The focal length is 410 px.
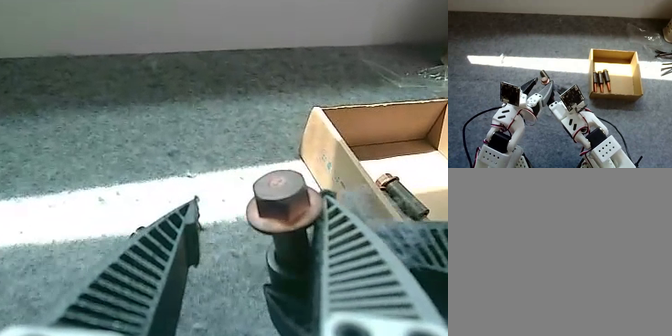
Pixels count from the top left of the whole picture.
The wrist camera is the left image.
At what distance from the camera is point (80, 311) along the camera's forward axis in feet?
0.26

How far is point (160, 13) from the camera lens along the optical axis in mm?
444

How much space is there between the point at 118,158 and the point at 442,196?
27.5 centimetres

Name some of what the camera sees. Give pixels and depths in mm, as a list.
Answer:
- black sleeve (290, 270): 146 mm
- bolt (279, 199): 117 mm

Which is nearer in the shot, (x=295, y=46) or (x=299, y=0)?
(x=299, y=0)

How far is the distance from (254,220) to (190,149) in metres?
0.24

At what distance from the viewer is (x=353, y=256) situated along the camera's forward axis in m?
0.10

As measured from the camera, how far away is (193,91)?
41.9 cm

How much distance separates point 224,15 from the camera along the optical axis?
0.47 metres

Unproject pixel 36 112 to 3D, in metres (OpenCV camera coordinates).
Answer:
(-0.163, -0.049, 0.358)

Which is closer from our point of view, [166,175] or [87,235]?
[87,235]

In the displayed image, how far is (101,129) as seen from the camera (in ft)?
1.16

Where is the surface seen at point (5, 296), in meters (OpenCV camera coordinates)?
(-0.124, 0.073, 0.239)

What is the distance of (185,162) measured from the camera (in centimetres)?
34.2

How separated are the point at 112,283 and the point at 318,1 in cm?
47.8

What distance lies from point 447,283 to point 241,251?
0.577 feet

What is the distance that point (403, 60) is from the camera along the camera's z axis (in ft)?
1.78

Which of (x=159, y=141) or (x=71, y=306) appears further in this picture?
(x=159, y=141)
